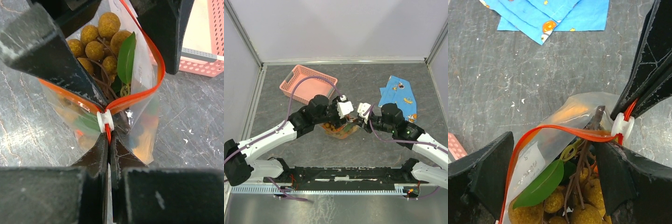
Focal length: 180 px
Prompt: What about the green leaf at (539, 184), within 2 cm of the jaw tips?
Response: nope

